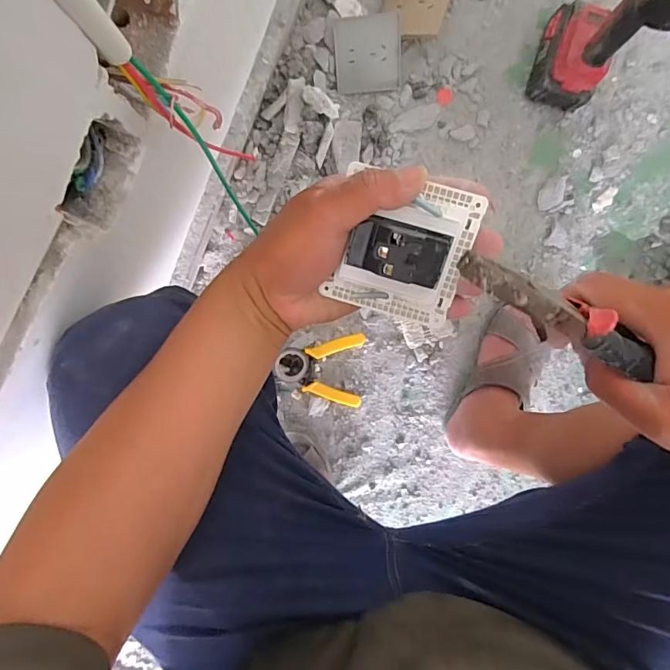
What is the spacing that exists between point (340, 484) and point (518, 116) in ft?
1.989

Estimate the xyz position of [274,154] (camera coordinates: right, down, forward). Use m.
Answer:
(-0.079, -0.235, 0.584)

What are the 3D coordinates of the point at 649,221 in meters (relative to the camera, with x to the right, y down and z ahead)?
(0.475, -0.171, 0.674)

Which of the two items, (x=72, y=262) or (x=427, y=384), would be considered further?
(x=427, y=384)

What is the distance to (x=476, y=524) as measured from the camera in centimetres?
37.8

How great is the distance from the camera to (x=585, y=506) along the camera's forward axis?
32.8 centimetres

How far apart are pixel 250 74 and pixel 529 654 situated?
0.595 m

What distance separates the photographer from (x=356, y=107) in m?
0.611

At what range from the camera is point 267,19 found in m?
0.505

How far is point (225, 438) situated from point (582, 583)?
0.275 metres

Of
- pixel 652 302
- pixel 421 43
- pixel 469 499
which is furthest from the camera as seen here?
pixel 469 499

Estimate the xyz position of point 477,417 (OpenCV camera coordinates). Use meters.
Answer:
(0.196, 0.114, 0.615)

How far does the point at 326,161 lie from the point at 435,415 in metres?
0.412

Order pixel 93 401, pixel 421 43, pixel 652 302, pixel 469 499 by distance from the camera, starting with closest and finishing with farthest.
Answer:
1. pixel 652 302
2. pixel 93 401
3. pixel 421 43
4. pixel 469 499

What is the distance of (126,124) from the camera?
0.300 meters

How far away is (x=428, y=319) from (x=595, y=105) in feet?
1.879

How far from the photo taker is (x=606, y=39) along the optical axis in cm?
50.7

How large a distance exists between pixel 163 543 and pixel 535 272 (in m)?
0.618

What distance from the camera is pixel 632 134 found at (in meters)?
0.650

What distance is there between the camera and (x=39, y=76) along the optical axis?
0.211 metres

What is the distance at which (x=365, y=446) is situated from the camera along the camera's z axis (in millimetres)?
704

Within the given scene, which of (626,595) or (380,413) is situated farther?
(380,413)

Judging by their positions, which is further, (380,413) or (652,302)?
(380,413)
